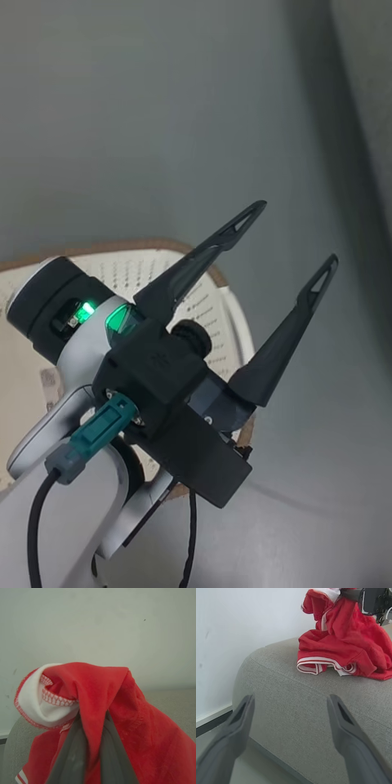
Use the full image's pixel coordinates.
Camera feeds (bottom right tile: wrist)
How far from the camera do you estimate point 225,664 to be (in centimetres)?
59.5

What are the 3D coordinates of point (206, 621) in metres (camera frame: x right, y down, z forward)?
(-0.235, -0.174, 0.489)

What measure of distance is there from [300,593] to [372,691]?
56.9 centimetres

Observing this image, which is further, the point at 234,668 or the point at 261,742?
the point at 234,668

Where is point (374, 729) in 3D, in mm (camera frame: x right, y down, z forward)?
(149, 80, 333)

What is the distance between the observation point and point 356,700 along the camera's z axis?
1.190 ft

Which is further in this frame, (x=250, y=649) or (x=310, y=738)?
(x=250, y=649)

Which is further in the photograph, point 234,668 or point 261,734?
point 234,668

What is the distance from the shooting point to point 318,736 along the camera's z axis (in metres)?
0.380

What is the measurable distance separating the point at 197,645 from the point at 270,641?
314 millimetres

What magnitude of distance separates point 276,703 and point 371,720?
0.205 meters

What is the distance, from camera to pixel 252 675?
457 millimetres

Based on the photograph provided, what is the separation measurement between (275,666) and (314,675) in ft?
0.326

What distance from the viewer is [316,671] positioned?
40.7 centimetres

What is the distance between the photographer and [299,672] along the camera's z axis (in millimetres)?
419

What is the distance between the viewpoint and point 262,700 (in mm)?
441

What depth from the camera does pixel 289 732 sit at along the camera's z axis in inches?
16.46
